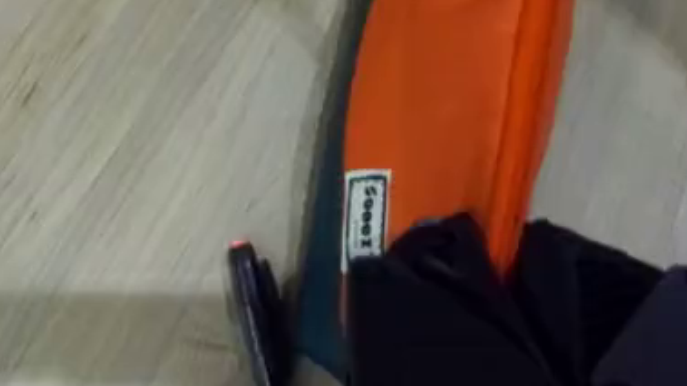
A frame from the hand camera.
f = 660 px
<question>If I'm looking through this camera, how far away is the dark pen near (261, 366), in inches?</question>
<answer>Approx. 9.8 inches</answer>
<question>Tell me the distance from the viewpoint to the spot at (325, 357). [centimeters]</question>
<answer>Approx. 24.4 centimeters</answer>
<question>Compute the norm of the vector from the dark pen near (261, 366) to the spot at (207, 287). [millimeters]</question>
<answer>Approx. 38 millimeters</answer>
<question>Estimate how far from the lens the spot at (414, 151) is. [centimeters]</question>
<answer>Approx. 21.7 centimeters</answer>
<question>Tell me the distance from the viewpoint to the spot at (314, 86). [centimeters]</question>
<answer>Approx. 29.5 centimeters</answer>
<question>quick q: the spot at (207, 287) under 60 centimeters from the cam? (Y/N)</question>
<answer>Y</answer>
